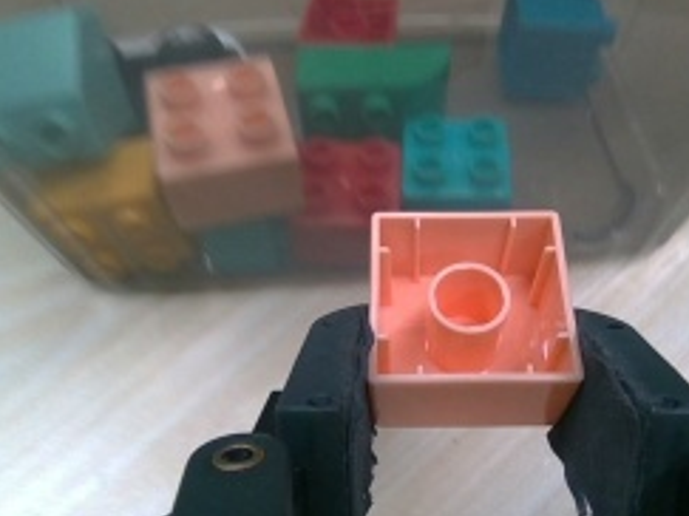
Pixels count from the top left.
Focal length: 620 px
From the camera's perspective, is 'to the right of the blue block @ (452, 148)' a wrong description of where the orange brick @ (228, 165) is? Yes.
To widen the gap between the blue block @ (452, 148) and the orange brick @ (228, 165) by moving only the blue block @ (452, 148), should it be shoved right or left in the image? Right.
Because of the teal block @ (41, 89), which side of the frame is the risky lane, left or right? Left.
